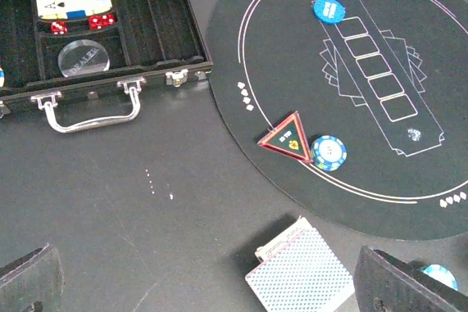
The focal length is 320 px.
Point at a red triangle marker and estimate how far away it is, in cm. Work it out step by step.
Position in the image: (286, 140)
Edge pixels: (276, 127), (305, 161)
Size in the image = √((305 − 276)² + (161 − 127)²) = 45 px
True size ≈ 5.5 cm
Distance from the camera = focal length × true size ÷ size in the image = 320 × 5.5 ÷ 45 = 39.1 cm
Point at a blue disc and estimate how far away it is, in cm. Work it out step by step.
Position in the image: (329, 10)
Edge pixels: (315, 1), (342, 20)
Size in the image = √((342 − 315)² + (20 − 1)²) = 33 px
True size ≈ 5.0 cm
Distance from the camera = focal length × true size ÷ size in the image = 320 × 5.0 ÷ 33 = 48.5 cm
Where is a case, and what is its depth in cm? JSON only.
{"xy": [155, 46], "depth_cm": 41.8}
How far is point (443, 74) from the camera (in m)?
0.469
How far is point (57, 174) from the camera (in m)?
0.356
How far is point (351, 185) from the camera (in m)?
0.388
